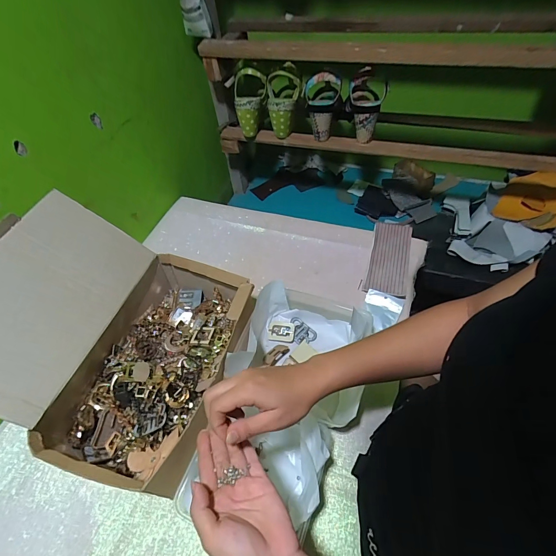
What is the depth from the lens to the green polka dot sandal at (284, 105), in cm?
77.0
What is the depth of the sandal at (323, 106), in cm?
74.5
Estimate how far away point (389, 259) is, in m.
0.67
